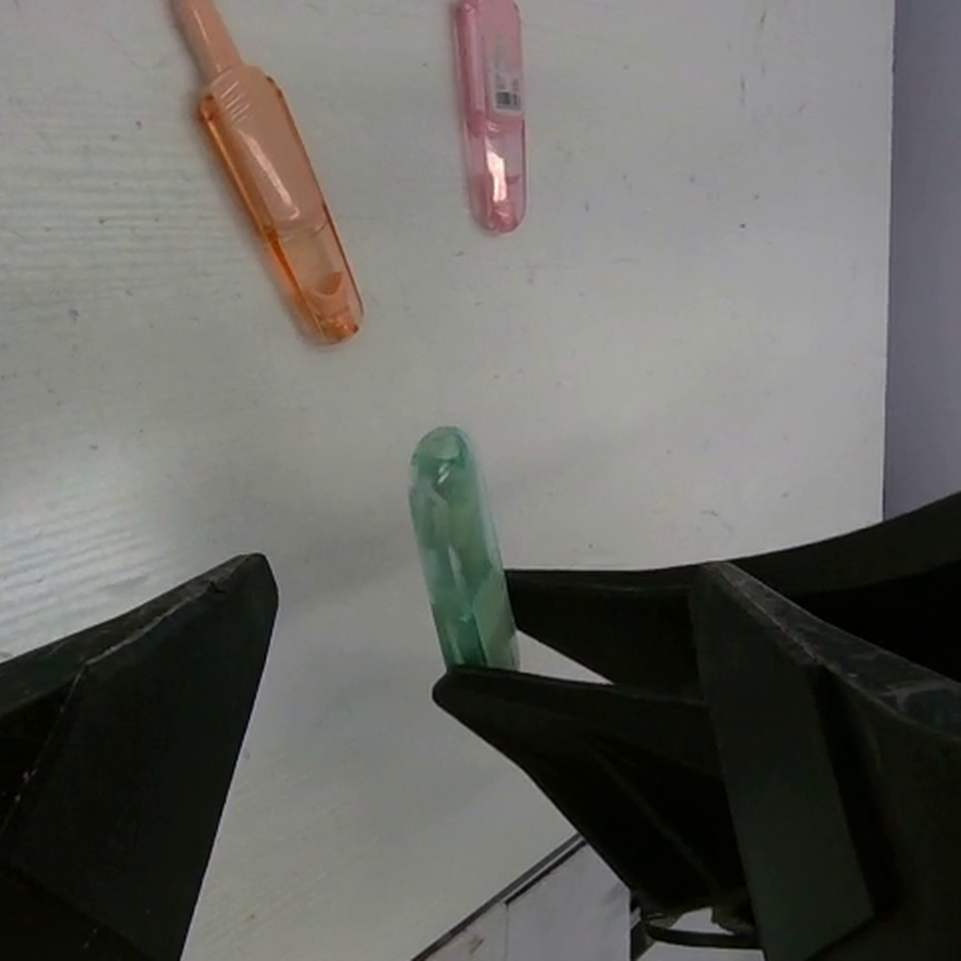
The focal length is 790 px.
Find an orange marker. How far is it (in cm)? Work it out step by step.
Position in the image: (245, 111)
Opposite edges: (235, 182), (303, 148)
Span in the image = sqrt((303 - 235)**2 + (182 - 148)**2) = 76 px
Actual span ~ 2.4 cm
Distance = focal length * actual span / span in the image = 790 * 2.4 / 76 = 24.9 cm
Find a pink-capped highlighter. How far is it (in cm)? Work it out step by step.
Position in the image: (489, 109)
Opposite edges: (462, 117), (522, 113)
Span in the image = sqrt((522 - 462)**2 + (117 - 113)**2) = 60 px
Actual span ~ 2.3 cm
Distance = focal length * actual span / span in the image = 790 * 2.3 / 60 = 30.3 cm
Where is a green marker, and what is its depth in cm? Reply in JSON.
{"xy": [453, 525], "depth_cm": 16.4}
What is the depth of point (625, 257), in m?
0.374
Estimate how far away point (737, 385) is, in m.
0.456
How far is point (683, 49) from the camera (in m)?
0.381
